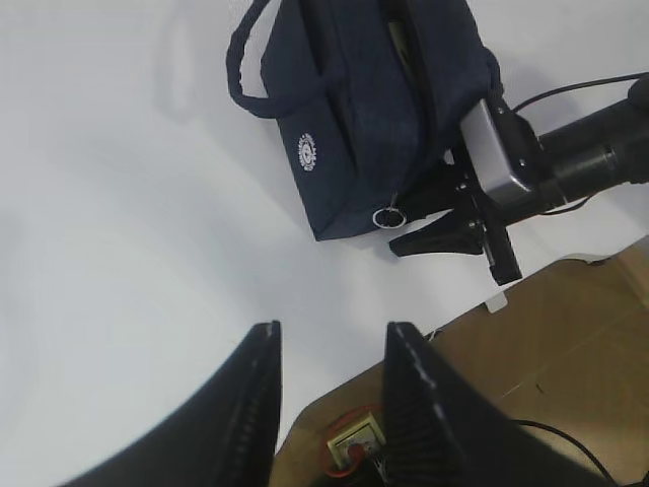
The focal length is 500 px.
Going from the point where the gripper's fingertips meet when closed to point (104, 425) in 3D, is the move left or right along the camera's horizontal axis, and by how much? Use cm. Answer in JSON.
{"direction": "left", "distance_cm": 18.7}

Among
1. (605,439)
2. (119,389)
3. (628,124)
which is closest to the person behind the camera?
(628,124)

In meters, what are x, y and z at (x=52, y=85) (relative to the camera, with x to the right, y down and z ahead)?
(-0.286, -0.148, 0.528)

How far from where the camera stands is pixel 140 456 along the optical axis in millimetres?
67

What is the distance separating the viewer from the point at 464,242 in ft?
1.195

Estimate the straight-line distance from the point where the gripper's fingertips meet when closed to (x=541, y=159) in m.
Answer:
0.255

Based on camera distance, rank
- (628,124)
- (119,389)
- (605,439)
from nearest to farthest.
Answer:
(628,124) → (119,389) → (605,439)

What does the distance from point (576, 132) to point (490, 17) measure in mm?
373

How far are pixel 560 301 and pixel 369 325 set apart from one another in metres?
1.117

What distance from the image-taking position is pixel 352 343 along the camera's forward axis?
1.579ft

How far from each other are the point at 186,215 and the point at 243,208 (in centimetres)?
5.8

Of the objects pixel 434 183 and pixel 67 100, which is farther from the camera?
pixel 67 100

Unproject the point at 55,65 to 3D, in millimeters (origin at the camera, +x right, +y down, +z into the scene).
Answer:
(-288, -173, 539)

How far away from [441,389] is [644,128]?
0.972 feet

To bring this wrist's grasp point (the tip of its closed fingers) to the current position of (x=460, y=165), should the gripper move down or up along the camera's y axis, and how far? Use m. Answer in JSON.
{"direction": "up", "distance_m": 0.079}

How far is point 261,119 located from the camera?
55.5 cm

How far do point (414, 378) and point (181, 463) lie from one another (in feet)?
0.141

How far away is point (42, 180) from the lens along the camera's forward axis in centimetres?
48.7

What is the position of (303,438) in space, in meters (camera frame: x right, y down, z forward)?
(-0.051, 0.510, 1.208)

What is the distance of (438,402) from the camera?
0.082 metres

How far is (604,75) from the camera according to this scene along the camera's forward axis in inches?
24.65

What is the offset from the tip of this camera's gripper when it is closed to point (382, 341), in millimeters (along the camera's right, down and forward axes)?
(54, 76, 366)

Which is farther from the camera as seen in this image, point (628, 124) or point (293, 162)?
point (293, 162)

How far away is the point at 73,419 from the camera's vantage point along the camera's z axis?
0.420 metres

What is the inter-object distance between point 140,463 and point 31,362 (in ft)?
1.432

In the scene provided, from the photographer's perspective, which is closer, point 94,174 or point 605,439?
point 94,174

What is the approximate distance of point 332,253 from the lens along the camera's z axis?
20.10 inches
